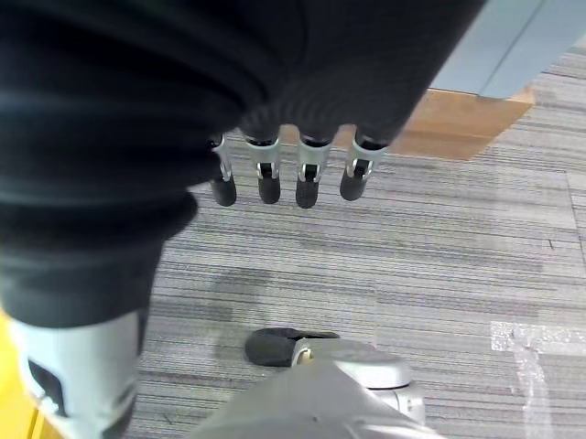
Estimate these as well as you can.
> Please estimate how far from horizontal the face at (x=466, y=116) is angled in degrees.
87°.
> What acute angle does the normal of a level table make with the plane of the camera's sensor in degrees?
71°.
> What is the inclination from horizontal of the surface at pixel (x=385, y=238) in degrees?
0°.
